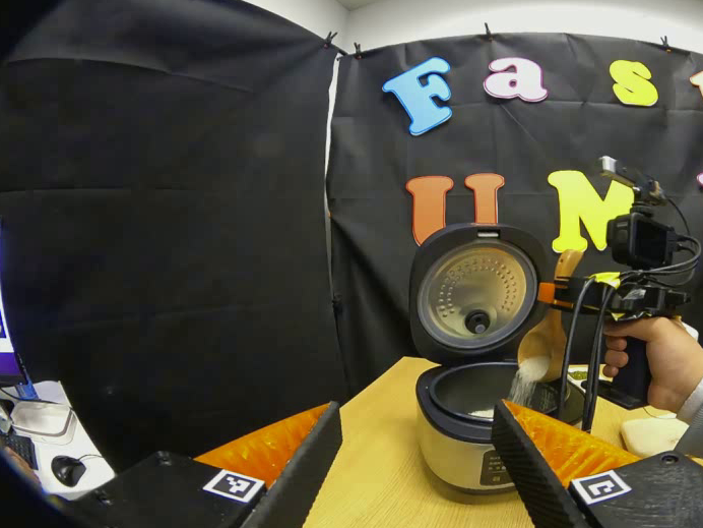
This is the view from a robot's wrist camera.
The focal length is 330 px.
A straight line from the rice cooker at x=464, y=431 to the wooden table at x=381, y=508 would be 17.5 cm long.
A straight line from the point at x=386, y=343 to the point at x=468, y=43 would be 131.6 cm long.
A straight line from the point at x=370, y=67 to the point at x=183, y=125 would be 78.5 cm long.
